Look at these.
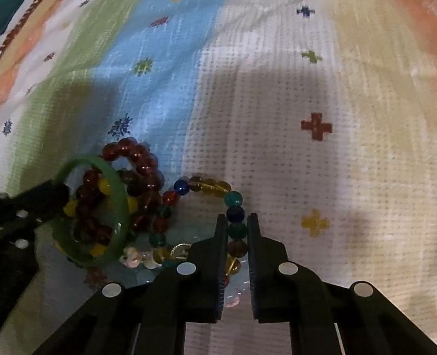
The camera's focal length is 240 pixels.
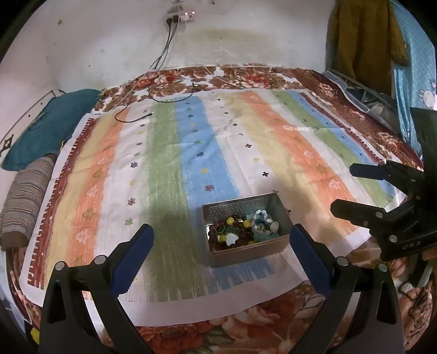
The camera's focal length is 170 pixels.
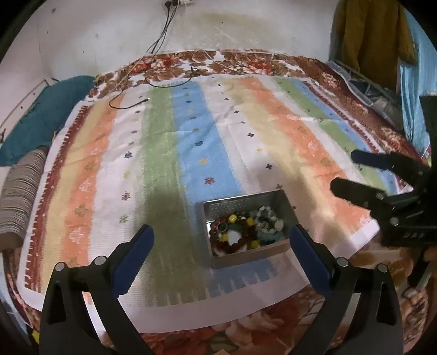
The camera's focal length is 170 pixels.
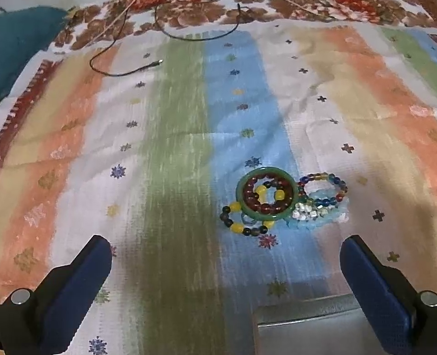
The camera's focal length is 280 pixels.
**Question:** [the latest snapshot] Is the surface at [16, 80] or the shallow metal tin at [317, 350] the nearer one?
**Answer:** shallow metal tin at [317, 350]

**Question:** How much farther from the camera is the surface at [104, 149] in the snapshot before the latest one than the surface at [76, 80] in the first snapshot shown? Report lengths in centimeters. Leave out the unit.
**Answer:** 19.7

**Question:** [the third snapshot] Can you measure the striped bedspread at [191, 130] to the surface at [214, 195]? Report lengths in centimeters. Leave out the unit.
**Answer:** 21.4

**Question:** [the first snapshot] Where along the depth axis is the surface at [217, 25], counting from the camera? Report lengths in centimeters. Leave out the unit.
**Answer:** 18.1

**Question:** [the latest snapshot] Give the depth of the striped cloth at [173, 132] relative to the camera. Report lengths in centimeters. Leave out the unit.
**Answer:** 43.1

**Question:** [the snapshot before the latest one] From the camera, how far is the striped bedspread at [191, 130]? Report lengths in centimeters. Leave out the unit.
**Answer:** 44.8

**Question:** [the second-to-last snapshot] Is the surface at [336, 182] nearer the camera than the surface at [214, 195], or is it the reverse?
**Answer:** surface at [336, 182]

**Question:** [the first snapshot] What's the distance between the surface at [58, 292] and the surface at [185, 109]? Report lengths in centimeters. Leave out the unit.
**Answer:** 17.7

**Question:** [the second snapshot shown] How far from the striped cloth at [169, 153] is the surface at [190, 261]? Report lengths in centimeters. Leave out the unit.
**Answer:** 30.8

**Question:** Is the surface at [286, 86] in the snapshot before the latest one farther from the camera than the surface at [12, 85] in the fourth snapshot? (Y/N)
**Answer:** Y

